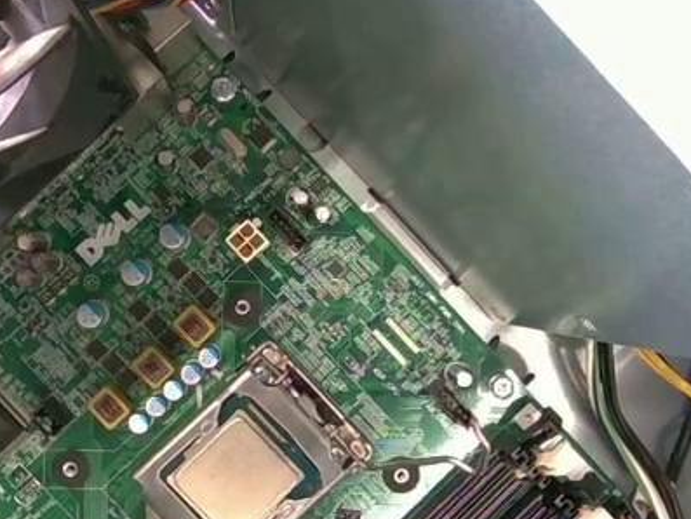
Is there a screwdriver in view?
No, there isn't one.

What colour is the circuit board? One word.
Green

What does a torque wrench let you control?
How tightly a bolt is turned.

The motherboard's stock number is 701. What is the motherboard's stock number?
It's 701.

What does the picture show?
It shows the inside of an open computer, with a Dell motherboard, a processor in its metal-framed socket, and some cables and metal panels around it.

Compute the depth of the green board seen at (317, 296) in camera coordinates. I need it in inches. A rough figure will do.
About 9 inches.

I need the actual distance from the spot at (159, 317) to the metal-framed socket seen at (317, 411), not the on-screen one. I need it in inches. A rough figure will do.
About 2 inches.

